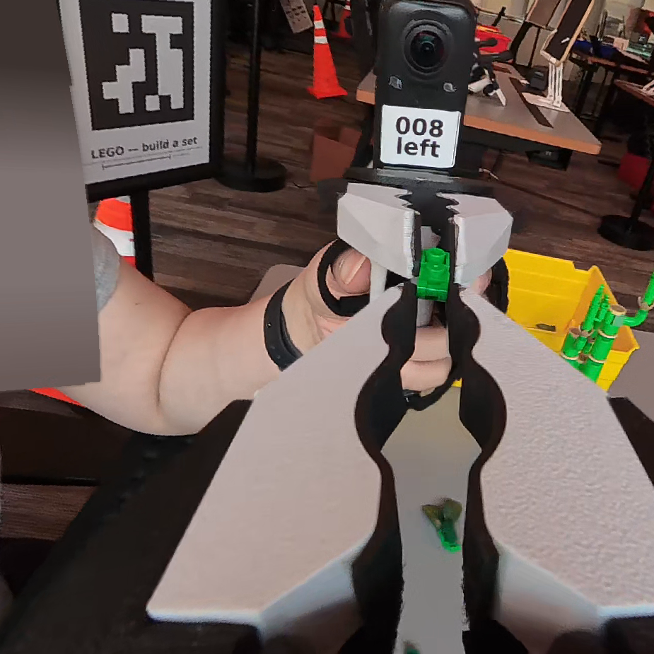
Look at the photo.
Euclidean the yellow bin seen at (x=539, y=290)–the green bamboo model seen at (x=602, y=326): 12.6 inches
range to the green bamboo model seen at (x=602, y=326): 17.8 inches
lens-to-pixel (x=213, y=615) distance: 2.6 inches
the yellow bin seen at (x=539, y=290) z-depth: 30.0 inches
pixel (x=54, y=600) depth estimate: 2.8 inches
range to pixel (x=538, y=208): 139.4 inches
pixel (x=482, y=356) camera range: 4.0 inches
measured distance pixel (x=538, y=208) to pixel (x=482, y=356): 149.0 inches
